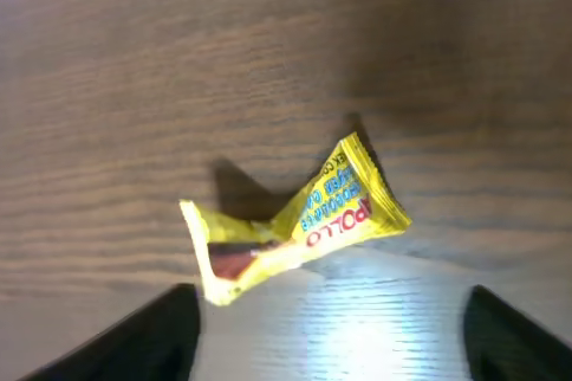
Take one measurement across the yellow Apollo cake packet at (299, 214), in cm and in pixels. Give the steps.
Physical size ≈ 9.9 cm
Endpoints: (196, 255), (383, 182)
Size in the image = √((383 - 196)² + (255 - 182)²) = 201 px
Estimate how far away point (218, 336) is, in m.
0.222
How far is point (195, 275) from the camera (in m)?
0.224
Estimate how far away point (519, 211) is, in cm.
18.3
